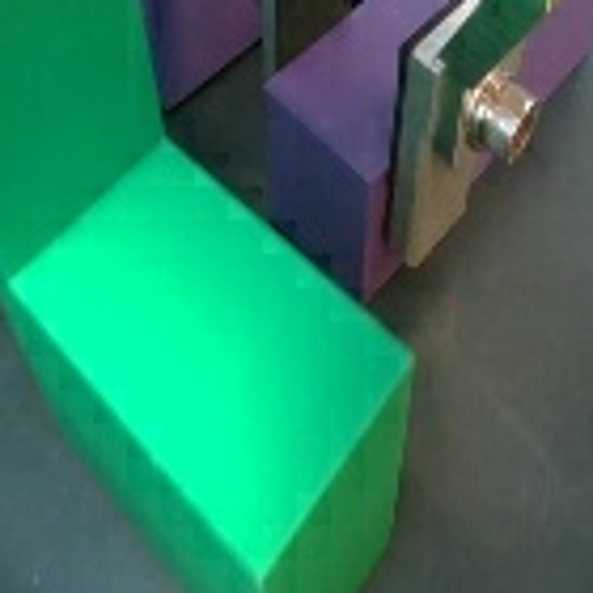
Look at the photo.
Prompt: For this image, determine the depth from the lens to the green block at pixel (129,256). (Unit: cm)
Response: Approximately 9.7 cm.

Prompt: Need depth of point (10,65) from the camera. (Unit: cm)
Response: Maybe 8.2 cm.

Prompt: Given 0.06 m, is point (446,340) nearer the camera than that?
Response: No.

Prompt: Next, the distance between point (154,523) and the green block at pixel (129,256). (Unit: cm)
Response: The distance is about 3.2 cm.

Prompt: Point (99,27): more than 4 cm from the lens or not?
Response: Yes.

